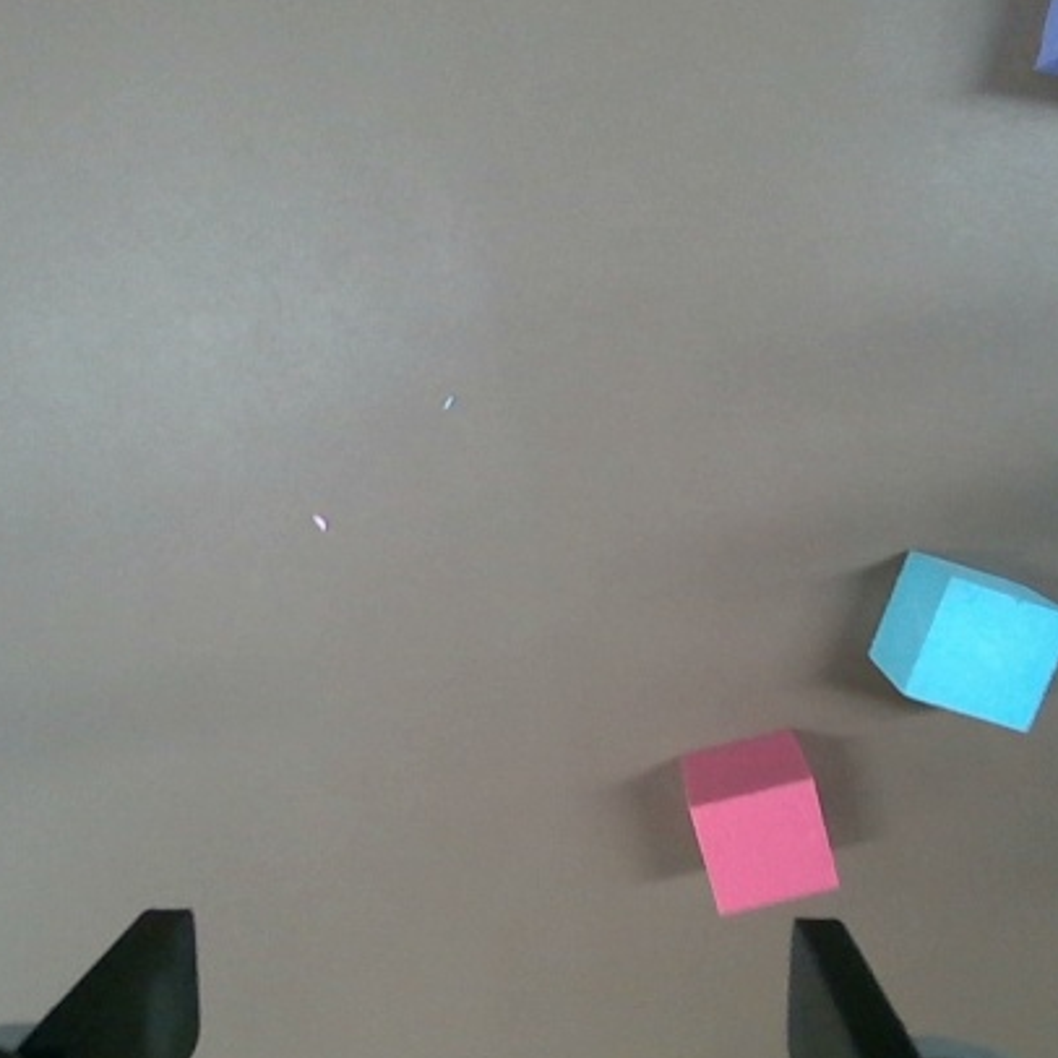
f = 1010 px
Tell me the width of the red block in the real world. (in cm)
6.0 cm
Compute the depth of the red block in camera coordinates. (in cm)
48.1 cm
